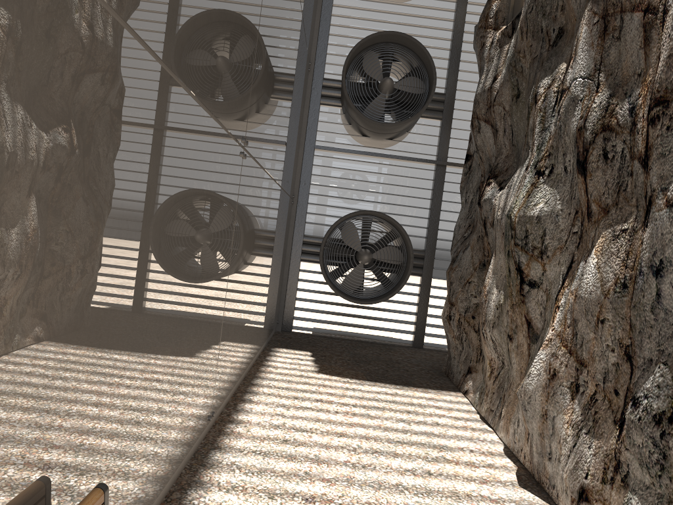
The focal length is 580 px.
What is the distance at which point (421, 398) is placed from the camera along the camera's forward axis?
7364 mm

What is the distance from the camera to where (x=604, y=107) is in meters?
4.58

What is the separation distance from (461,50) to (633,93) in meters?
7.63

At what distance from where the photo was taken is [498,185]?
7433mm

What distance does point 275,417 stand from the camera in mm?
5851

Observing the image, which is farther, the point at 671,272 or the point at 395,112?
the point at 395,112

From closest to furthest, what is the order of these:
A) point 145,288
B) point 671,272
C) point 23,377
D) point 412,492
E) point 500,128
point 23,377
point 145,288
point 671,272
point 412,492
point 500,128

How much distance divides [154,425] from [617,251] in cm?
328

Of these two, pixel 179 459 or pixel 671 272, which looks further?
pixel 179 459

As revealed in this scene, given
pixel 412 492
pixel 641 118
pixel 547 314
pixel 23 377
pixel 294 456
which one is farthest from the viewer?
pixel 547 314

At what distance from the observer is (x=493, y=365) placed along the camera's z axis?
689 cm

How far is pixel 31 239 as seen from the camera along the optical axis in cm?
170

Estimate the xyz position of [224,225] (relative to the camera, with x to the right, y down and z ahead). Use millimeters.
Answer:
(-885, -210, 4602)

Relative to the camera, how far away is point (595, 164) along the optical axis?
4584mm

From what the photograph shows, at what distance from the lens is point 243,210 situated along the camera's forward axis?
5434 mm

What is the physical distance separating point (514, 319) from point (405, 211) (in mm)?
5613

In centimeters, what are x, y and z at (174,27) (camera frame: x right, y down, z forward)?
(-77, -106, 276)

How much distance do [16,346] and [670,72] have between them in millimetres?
3755

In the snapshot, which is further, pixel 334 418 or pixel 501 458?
pixel 334 418

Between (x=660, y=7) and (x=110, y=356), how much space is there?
13.2ft

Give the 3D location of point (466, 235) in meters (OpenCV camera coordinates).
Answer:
(2.00, -0.26, 8.92)

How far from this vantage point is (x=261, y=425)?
5560 millimetres

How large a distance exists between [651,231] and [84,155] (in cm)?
329
